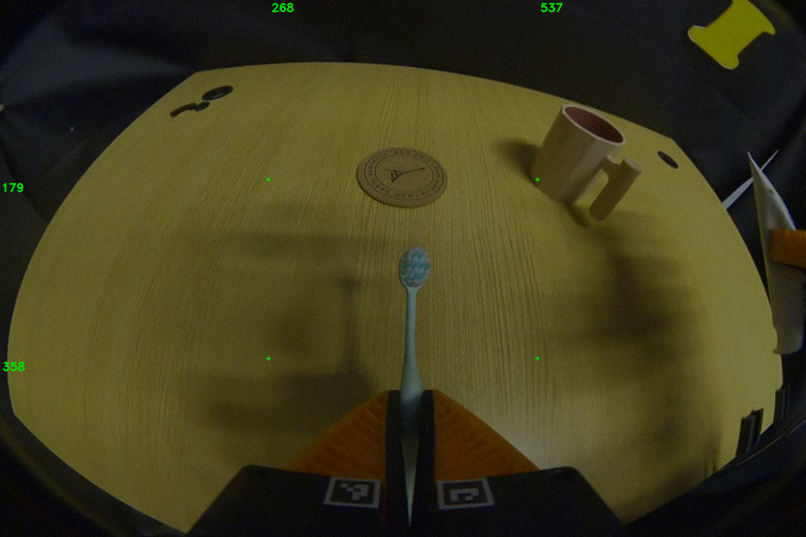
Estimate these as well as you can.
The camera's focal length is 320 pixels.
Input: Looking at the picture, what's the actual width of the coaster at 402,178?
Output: roughly 88 millimeters
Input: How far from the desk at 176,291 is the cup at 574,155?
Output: roughly 384 millimeters
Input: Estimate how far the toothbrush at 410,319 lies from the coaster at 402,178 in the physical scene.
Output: roughly 194 millimeters
